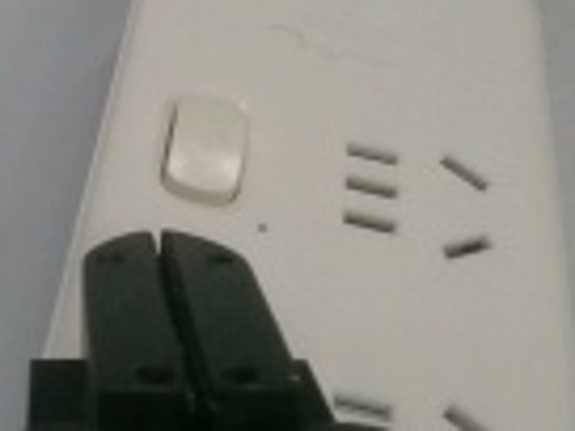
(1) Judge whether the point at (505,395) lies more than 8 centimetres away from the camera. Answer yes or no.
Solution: yes
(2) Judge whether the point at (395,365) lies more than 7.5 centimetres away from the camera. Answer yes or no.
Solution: yes
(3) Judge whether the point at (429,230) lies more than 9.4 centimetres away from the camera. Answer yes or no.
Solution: yes
